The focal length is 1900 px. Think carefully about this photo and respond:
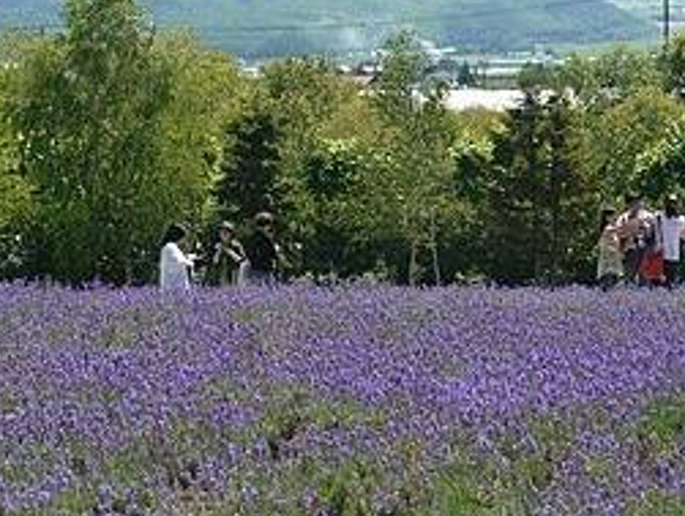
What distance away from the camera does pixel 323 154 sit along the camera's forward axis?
4360 cm

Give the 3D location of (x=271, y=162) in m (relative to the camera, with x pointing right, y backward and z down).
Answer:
(-1.61, -42.98, -2.16)

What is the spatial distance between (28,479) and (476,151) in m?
35.6

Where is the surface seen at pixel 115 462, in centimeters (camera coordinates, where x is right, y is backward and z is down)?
(-100, -837, 90)

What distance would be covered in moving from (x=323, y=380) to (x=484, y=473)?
178 centimetres

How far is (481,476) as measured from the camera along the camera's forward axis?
8.31 m

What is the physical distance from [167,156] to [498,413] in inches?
1347

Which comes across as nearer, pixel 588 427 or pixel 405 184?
pixel 588 427

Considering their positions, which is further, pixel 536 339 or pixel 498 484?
pixel 536 339

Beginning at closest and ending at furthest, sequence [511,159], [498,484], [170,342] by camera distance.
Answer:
[498,484], [170,342], [511,159]

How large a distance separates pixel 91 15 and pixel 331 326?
31951mm

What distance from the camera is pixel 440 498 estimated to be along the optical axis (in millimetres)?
7981

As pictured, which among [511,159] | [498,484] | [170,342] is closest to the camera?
[498,484]

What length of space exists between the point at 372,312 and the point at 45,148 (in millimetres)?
31031

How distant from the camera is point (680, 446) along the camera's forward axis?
8.72m

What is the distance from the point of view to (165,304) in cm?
1359

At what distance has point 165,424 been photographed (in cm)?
892

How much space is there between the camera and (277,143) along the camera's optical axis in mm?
45221

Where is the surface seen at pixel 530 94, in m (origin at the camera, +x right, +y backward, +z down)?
(3.84, -38.90, -3.34)

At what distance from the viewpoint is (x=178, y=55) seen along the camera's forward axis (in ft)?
165

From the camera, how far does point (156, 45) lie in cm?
4686

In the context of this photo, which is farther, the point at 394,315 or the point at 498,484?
the point at 394,315

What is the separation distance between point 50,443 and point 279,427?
1.14 m
